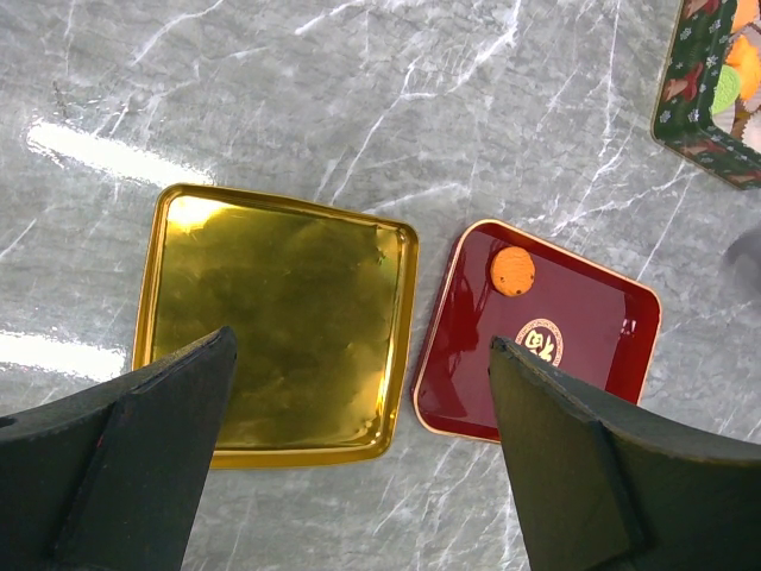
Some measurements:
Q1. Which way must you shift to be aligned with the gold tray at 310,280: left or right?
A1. Pretty sure it's left.

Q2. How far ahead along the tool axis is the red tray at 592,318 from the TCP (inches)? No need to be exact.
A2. Still 7 inches.

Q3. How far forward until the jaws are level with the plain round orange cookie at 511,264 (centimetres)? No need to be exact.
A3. Roughly 18 centimetres ahead of the tips.

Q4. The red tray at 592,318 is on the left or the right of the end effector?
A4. Right.

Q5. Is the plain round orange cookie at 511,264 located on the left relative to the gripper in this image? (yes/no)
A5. no

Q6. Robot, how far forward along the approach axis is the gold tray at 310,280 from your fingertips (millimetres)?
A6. About 127 millimetres.

